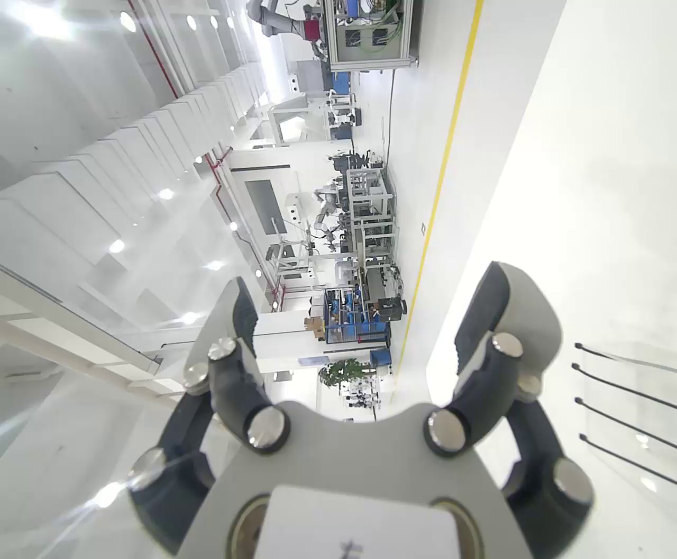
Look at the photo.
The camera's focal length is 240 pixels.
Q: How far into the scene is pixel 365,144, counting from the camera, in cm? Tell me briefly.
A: Pixel 365,144 has a depth from the camera of 509.2 cm.
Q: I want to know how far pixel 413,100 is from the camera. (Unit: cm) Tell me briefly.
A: Pixel 413,100 is at a depth of 263.7 cm.
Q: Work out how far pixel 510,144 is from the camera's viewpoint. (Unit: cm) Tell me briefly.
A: The z-distance from the camera to pixel 510,144 is 122.5 cm.
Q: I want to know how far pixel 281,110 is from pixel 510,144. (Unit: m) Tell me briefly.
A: The direct distance between pixel 281,110 and pixel 510,144 works out to 4.746 m.
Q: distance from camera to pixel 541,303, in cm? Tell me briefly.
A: Along the camera's viewing axis, pixel 541,303 is 8.1 cm out.
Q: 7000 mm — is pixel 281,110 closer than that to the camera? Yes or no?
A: yes
